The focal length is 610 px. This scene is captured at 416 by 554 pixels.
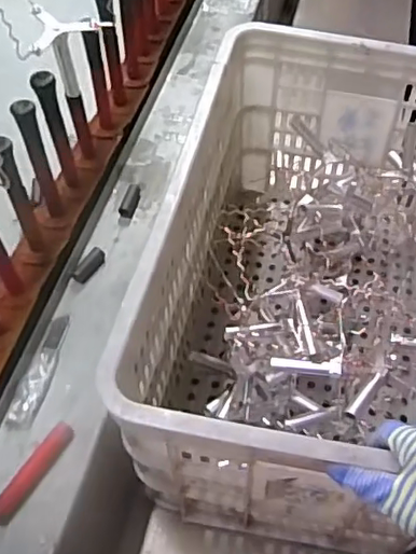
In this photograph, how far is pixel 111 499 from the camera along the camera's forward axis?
68.0 cm

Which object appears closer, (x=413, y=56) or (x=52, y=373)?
(x=52, y=373)

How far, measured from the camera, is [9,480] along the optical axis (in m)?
0.551

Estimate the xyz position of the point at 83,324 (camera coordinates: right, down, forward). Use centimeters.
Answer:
(-12.6, 4.9, 64.5)

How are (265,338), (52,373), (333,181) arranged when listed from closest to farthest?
(52,373) < (265,338) < (333,181)

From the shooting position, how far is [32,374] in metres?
0.606

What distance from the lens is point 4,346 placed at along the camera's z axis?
60.8 cm

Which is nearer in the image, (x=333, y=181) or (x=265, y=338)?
(x=265, y=338)

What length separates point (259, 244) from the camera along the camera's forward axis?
0.898m

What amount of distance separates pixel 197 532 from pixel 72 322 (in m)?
0.278

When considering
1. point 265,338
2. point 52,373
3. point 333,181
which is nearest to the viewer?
point 52,373

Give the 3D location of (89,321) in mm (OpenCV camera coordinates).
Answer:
(-120, 46, 646)

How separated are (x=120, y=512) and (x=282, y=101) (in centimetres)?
56.7

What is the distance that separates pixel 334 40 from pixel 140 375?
1.588 ft

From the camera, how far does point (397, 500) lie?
40.3 cm

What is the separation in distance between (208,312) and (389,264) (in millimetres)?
295

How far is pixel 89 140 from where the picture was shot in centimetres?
76.3

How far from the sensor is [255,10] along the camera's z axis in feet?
3.373

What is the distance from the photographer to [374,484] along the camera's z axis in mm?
417

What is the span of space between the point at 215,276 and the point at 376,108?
322mm

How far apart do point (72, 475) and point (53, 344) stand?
0.446 ft

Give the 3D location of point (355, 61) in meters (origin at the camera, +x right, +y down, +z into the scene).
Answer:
(0.188, -0.274, 0.757)

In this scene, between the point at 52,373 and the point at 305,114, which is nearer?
the point at 52,373
